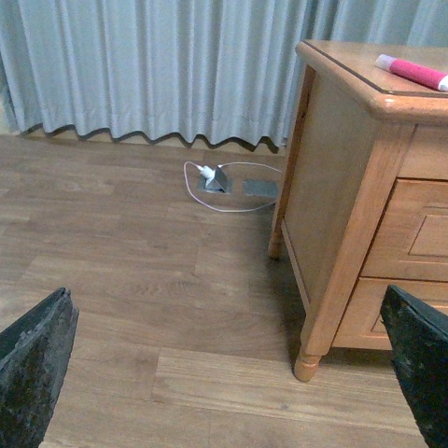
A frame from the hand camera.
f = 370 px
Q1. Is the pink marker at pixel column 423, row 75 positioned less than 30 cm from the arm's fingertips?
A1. no

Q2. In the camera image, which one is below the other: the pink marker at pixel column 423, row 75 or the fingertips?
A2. the fingertips

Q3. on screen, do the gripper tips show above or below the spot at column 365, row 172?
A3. below

